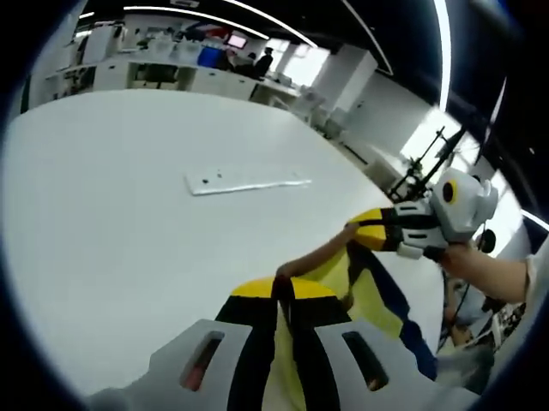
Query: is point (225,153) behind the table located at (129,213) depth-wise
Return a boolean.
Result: True
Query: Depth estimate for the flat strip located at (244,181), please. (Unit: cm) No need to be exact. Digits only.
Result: 33
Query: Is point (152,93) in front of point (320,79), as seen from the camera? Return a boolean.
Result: True
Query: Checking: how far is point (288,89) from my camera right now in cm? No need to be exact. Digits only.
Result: 302
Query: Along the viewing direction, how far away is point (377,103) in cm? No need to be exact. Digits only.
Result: 377
